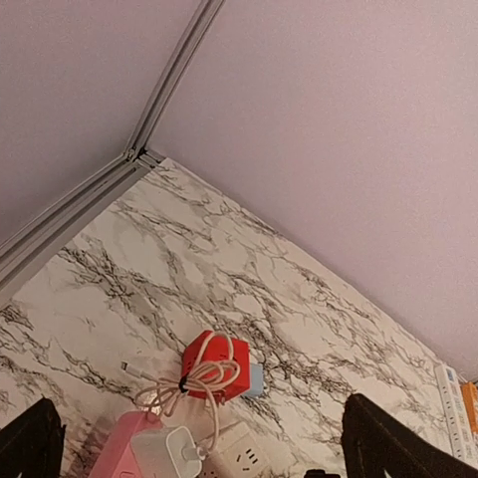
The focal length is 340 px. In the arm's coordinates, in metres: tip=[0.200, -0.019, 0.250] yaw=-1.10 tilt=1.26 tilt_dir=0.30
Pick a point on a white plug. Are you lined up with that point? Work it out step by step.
White plug: pixel (237, 457)
Going straight down, the gripper lands at: (76, 473)
Offset right in the picture: about 0.140 m
Offset up in the picture: about 0.025 m
Picture right, in the arm's axes = (cos(yaw), sin(yaw)) = (cos(-1.10), sin(-1.10)) = (0.454, -0.891)
Picture up, in the arm's axes = (-sin(yaw), cos(yaw)) = (0.891, 0.454)
Move = offset right * picture right + offset up * picture up = 0.140 * (0.454, -0.891) + 0.025 * (0.891, 0.454) = (0.086, -0.113) m
Goal = tip + move = (0.200, -0.019) + (0.086, -0.113) = (0.286, -0.132) m
Length of the move = sqrt(0.086^2 + (-0.113)^2) = 0.142 m
Lined up (within 0.02 m)? 0.142 >= 0.02, so no
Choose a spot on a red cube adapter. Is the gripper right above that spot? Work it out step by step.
Red cube adapter: pixel (217, 348)
Going straight down, the gripper lands at: (76, 473)
Offset right in the picture: about 0.122 m
Offset up in the picture: about 0.144 m
Picture right, in the arm's axes = (cos(yaw), sin(yaw)) = (cos(-1.10), sin(-1.10)) = (0.454, -0.891)
Picture up, in the arm's axes = (-sin(yaw), cos(yaw)) = (0.891, 0.454)
Move = offset right * picture right + offset up * picture up = 0.122 * (0.454, -0.891) + 0.144 * (0.891, 0.454) = (0.184, -0.043) m
Goal = tip + move = (0.200, -0.019) + (0.184, -0.043) = (0.384, -0.062) m
Length of the move = sqrt(0.184^2 + (-0.043)^2) = 0.189 m
Lined up (within 0.02 m)? 0.189 >= 0.02, so no
